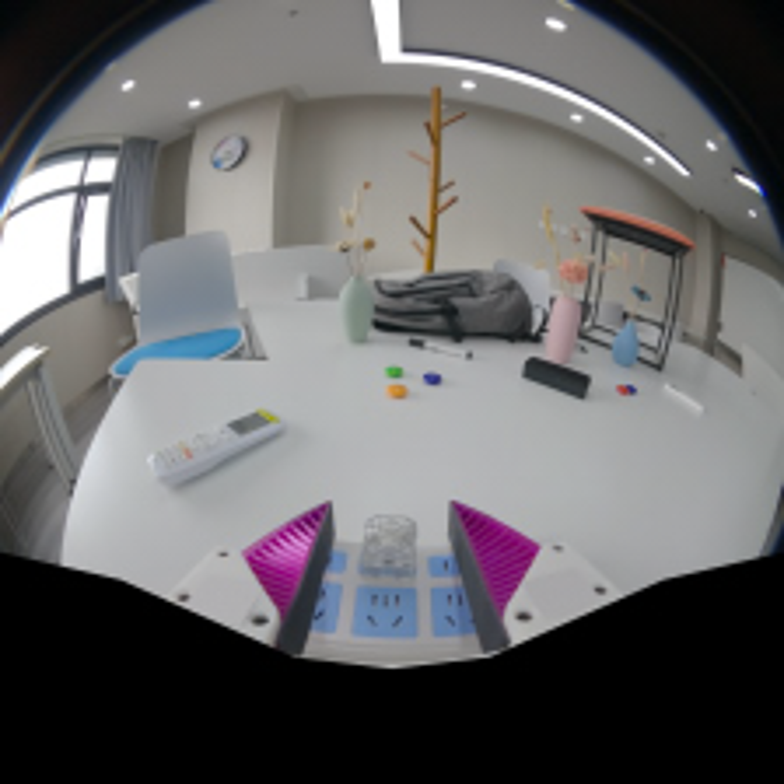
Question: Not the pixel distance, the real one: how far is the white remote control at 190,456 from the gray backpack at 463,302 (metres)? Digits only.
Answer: 0.65

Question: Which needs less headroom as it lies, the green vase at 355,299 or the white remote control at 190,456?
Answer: white remote control

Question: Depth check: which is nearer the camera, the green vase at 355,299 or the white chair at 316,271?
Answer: green vase

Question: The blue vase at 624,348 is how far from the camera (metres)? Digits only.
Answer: 0.66

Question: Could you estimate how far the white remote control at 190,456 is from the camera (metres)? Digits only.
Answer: 0.26

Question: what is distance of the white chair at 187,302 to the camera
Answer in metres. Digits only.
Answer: 0.91

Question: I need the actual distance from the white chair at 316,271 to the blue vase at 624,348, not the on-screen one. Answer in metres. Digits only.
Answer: 1.45

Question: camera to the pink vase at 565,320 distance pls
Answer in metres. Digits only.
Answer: 0.61

